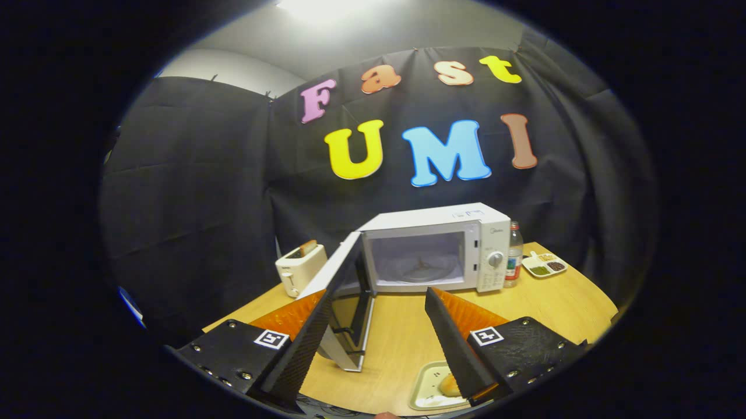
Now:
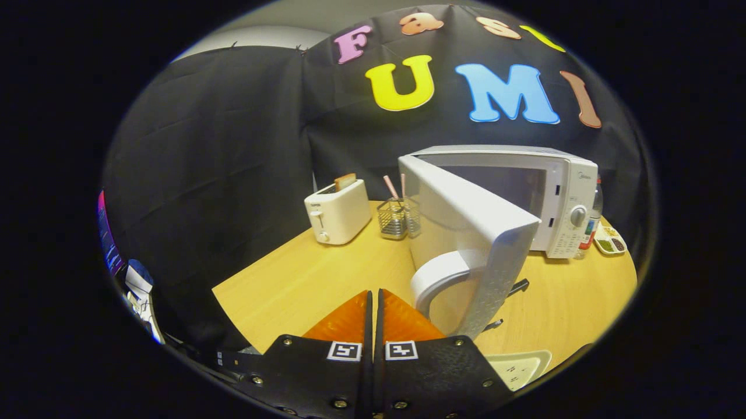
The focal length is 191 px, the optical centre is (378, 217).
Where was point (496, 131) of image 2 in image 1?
[434, 193]
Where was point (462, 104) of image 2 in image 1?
[406, 170]
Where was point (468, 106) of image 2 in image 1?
[411, 172]
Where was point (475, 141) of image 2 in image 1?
[416, 205]
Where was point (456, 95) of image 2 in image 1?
[401, 161]
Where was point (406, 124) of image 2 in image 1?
[358, 191]
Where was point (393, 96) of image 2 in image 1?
[347, 164]
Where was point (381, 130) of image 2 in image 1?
[336, 196]
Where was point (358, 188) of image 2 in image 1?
[319, 253]
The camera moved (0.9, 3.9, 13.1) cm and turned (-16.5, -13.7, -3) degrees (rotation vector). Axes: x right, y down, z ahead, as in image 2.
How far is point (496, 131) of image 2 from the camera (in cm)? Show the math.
Same point in image 1: (434, 193)
Lens distortion: too large to triangulate
Estimated depth ~ 50.1 cm
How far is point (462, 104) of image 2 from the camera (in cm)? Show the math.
Same point in image 1: (406, 170)
Lens distortion: too large to triangulate
Estimated depth ~ 51.8 cm
